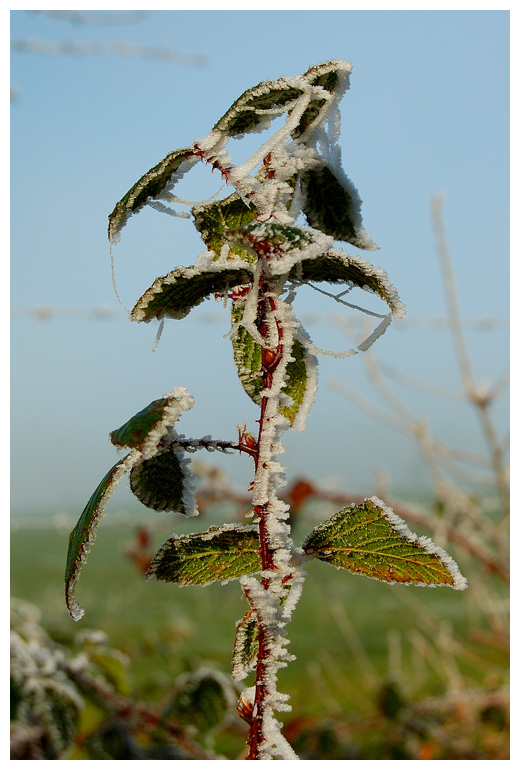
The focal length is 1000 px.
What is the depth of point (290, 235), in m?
0.344
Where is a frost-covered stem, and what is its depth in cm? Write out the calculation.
Pixel: (271, 534)
Endpoints: (267, 286), (267, 758)
Apparent span = 758 - 286 = 472 px
Real span: about 17.2 cm
Distance from the camera = focal length * real span / apparent span = 1000 * 17.2 / 472 = 36.4 cm
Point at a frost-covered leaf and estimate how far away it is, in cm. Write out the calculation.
Pixel: (382, 547)
Endpoints: (316, 527), (466, 581)
Apparent span = sqrt((466 - 316)^2 + (581 - 527)^2) = 159 px
Real span: about 6.0 cm
Distance from the camera = focal length * real span / apparent span = 1000 * 6.0 / 159 = 37.7 cm
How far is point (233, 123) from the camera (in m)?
0.384
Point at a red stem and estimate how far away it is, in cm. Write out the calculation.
Pixel: (262, 512)
Endpoints: (258, 756), (262, 284)
Apparent span = sqrt((262 - 258)^2 + (756 - 284)^2) = 472 px
Real span: about 17.4 cm
Distance from the camera = focal length * real span / apparent span = 1000 * 17.4 / 472 = 36.9 cm
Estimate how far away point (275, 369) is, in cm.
36.7
